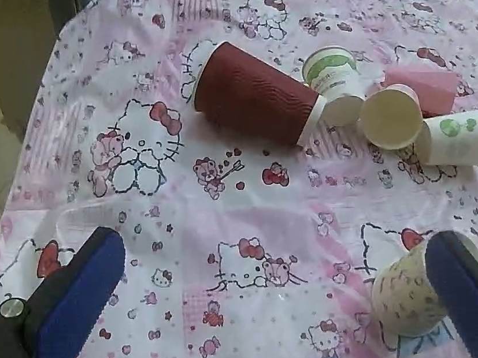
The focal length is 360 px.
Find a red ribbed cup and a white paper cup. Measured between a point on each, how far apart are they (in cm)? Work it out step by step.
Red ribbed cup: pixel (247, 97), depth ≈ 35.7 cm
White paper cup: pixel (459, 138), depth ≈ 35.3 cm
Gap across the image ≈ 23.4 cm
Depth gap = 35.7 - 35.3 = 0.4 cm
Straight-line distance = sqrt(gap across the image^2 + depth gap^2) = sqrt(23.4^2 + 0.4^2) = 23.4 cm
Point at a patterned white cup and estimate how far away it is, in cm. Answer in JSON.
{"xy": [404, 300], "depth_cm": 21.1}
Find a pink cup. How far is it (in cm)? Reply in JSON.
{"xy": [437, 86], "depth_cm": 42.5}
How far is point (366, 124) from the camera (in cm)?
39.2
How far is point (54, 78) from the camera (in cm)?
41.9
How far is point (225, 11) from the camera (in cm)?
58.7
